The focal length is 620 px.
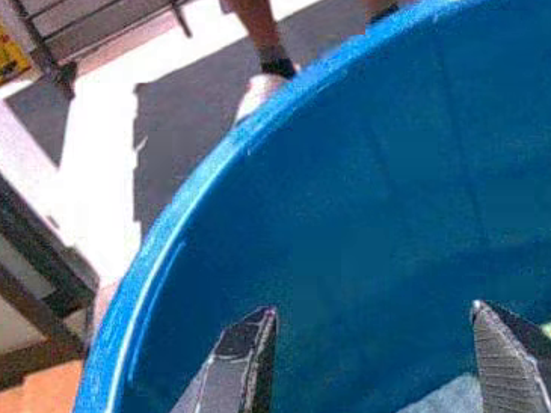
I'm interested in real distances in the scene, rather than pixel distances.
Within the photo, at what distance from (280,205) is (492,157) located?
0.096 meters

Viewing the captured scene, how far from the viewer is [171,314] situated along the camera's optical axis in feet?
0.605

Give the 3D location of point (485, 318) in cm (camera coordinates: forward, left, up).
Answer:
(10.2, -3.5, -1.9)

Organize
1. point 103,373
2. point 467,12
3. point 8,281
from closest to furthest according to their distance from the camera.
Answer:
point 103,373 < point 467,12 < point 8,281

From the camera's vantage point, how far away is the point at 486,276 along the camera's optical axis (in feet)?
0.930

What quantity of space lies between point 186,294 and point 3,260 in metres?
0.878

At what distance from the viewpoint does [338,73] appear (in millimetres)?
232

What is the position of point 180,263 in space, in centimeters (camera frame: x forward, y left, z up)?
(19.1, 2.9, -1.8)

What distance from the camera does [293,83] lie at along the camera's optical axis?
24.0 cm

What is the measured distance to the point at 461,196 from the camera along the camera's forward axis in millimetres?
265

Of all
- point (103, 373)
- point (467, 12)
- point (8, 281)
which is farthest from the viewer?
point (8, 281)

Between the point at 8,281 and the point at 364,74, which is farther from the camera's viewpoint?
the point at 8,281

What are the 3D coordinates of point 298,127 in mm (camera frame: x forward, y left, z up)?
(227, -8, 28)

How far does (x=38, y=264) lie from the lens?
103.4cm

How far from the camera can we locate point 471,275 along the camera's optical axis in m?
0.283

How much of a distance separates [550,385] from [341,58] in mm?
178

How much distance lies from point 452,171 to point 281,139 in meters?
0.081

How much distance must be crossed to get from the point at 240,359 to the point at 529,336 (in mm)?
43

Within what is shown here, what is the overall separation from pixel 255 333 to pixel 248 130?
0.451 feet

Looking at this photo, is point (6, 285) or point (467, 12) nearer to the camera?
point (467, 12)

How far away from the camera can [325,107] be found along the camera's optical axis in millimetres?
231

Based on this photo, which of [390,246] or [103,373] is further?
[390,246]

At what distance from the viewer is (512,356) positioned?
8.8cm
